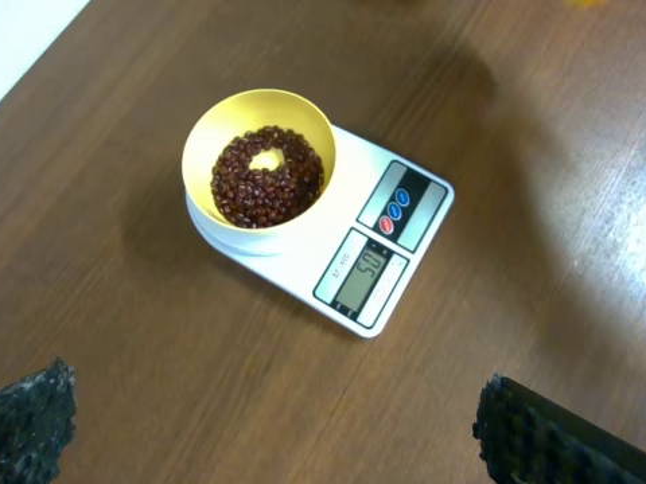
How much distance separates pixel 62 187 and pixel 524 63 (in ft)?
1.563

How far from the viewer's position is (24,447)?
0.242 feet

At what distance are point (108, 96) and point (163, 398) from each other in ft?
1.062

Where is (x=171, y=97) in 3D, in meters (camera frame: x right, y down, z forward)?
(-0.161, -0.154, 0.451)

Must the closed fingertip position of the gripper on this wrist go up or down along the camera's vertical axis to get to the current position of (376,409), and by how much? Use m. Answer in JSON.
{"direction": "down", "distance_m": 0.097}

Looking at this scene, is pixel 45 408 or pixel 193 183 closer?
pixel 45 408

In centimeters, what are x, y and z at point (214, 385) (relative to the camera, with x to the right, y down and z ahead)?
(-9.0, 11.9, 35.5)

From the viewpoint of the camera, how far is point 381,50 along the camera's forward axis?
45.8cm

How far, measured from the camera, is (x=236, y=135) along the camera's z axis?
1.215ft

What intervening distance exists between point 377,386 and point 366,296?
7.2 cm

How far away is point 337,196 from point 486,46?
232 mm

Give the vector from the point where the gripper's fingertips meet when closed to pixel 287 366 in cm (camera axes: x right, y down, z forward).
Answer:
(-2.0, 6.9, 26.4)

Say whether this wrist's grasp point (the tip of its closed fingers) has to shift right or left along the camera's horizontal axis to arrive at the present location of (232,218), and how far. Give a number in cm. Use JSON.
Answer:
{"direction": "left", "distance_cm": 6.5}

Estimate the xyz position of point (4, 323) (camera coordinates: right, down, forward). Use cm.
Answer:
(-29.5, 7.6, 37.8)

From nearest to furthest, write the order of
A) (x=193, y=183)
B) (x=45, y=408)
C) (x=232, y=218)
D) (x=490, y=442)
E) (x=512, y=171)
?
1. (x=45, y=408)
2. (x=490, y=442)
3. (x=193, y=183)
4. (x=232, y=218)
5. (x=512, y=171)

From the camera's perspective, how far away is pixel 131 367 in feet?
1.188

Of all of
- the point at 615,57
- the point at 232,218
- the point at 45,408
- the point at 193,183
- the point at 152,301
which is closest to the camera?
the point at 45,408

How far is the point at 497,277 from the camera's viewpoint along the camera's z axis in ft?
1.238

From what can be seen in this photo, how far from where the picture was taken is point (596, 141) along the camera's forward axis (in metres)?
0.414

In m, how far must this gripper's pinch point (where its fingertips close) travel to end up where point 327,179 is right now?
0.263

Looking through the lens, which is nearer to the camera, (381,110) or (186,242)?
(186,242)

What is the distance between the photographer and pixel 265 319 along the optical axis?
1.220 feet

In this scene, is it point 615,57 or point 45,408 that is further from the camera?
point 615,57

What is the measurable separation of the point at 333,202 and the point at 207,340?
160 mm

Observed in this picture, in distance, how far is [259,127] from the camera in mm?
373

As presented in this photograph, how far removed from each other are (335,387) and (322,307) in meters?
0.066

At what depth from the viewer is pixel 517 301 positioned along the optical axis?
0.370 metres
